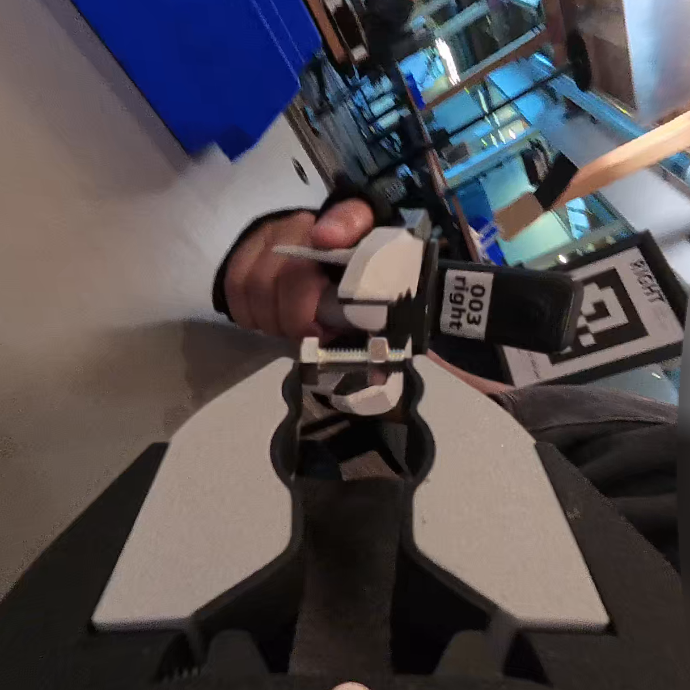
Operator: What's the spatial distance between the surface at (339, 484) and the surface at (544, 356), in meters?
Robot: approximately 0.531 m
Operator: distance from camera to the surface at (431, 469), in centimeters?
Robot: approximately 8.4 cm
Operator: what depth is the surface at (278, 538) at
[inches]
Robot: approximately 2.8 in
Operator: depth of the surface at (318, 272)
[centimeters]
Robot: approximately 23.9 cm
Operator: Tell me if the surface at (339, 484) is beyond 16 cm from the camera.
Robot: yes
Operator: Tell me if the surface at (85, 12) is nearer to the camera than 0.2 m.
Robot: no
